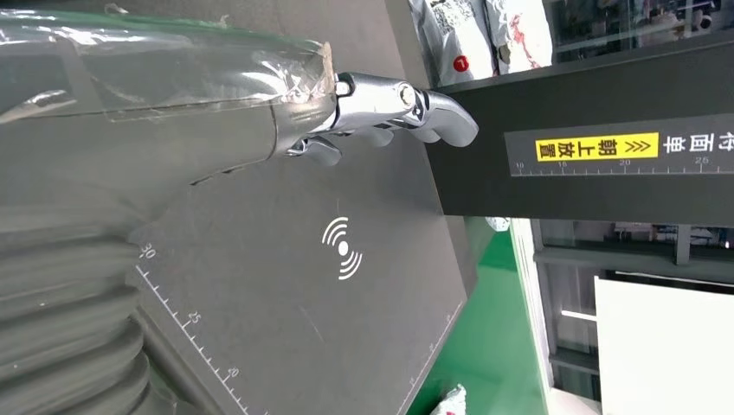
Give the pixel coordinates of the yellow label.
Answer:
[597, 147]

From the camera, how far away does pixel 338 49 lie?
0.964ft
